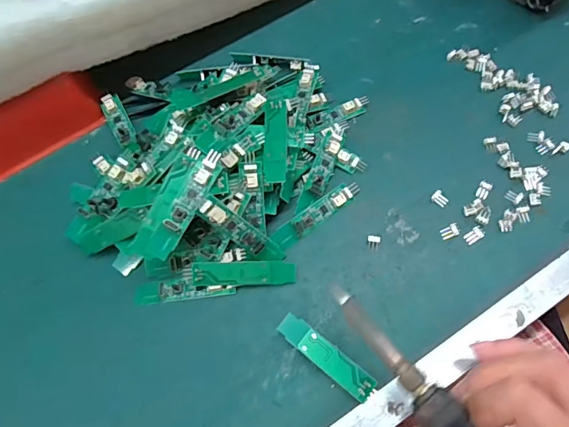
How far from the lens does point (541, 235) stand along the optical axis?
27.3 cm

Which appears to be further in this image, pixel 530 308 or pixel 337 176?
pixel 337 176

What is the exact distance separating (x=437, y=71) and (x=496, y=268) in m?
0.159

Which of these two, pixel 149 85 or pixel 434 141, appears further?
pixel 149 85

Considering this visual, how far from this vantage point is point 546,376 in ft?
0.623

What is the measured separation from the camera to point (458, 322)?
10.12 inches

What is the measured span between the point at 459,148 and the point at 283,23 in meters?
0.177

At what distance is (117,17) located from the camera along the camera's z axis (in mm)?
294

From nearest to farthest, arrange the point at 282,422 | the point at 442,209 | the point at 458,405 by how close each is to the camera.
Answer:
1. the point at 458,405
2. the point at 282,422
3. the point at 442,209

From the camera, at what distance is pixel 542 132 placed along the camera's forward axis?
11.66 inches

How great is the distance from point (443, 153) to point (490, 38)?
112 millimetres

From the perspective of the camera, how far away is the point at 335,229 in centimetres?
29.0

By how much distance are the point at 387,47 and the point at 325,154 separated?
114 mm

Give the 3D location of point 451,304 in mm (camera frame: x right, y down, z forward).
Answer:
(101, 55, 261)

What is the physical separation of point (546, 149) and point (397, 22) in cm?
15.5

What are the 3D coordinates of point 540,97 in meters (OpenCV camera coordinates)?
(0.185, -0.084, 0.307)

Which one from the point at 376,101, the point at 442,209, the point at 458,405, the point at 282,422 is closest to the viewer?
the point at 458,405

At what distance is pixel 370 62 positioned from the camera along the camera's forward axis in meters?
0.340

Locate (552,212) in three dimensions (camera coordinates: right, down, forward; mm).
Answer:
(176, -1, 278)

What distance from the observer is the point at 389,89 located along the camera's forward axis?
329 millimetres

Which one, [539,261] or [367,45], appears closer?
[539,261]

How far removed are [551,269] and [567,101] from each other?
131mm

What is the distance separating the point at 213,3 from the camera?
12.93 inches
